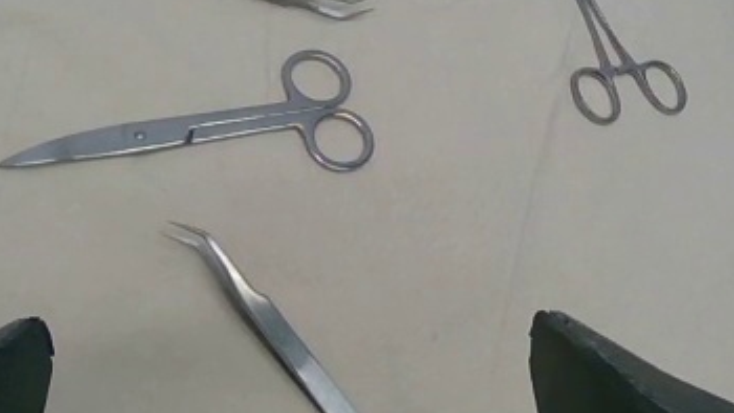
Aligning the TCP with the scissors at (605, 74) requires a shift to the right.
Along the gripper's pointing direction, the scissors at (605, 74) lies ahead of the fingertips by 210 millimeters.
